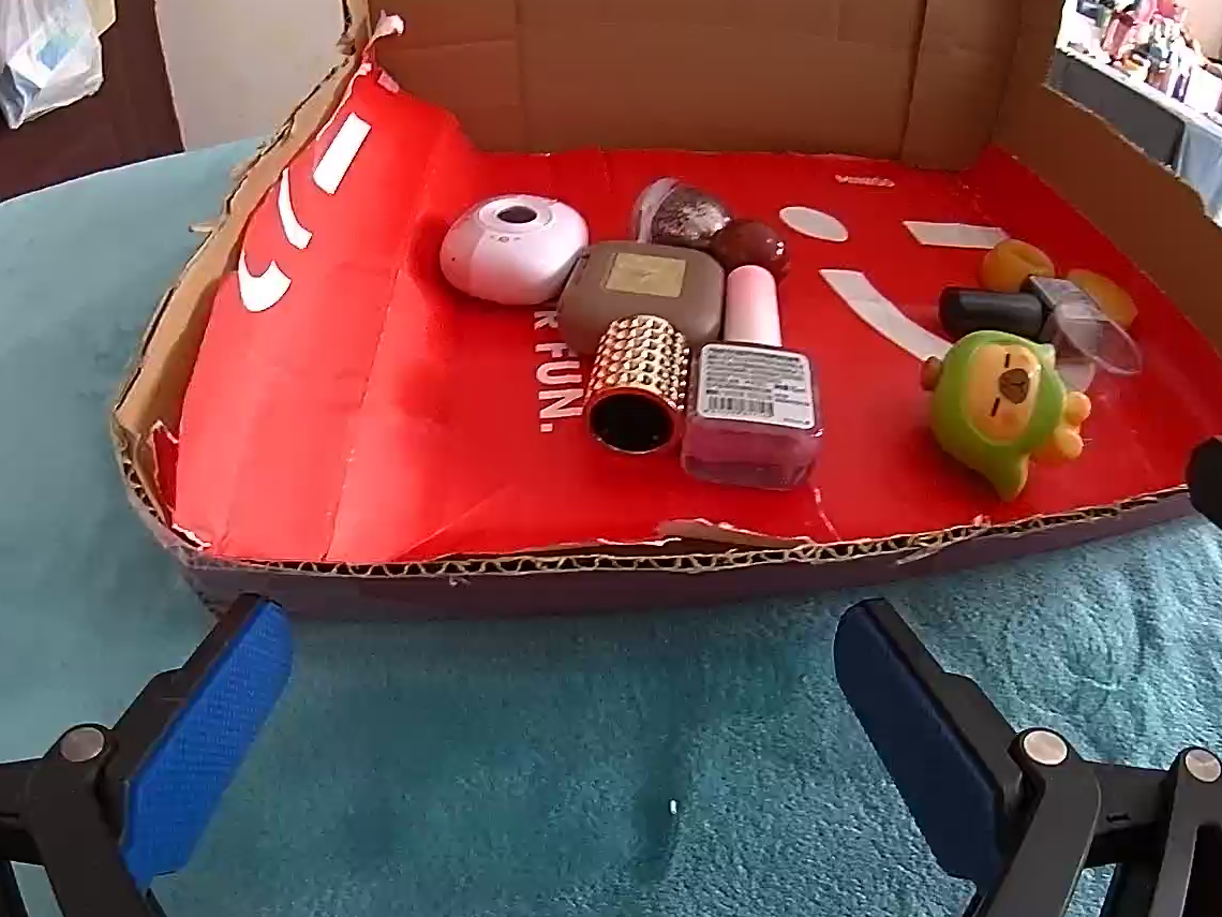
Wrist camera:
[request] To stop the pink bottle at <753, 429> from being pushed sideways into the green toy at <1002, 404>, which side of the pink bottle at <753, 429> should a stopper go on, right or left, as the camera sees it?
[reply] right
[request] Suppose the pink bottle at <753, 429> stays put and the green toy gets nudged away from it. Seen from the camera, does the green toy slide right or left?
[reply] right
